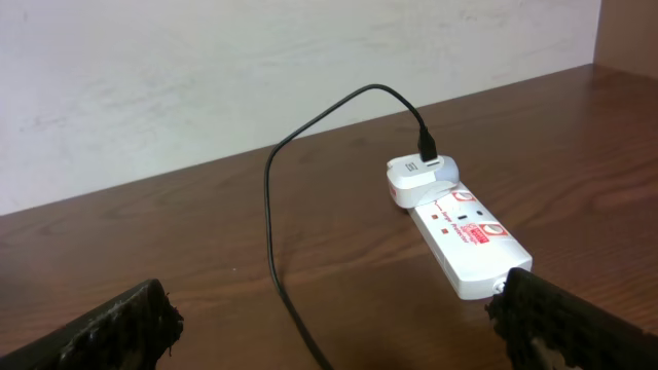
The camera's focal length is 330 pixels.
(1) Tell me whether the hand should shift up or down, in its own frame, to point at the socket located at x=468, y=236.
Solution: down
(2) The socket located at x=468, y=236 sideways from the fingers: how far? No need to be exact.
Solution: 121mm to the right
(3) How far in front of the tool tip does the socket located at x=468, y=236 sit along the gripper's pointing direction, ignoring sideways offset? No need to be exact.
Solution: 170mm
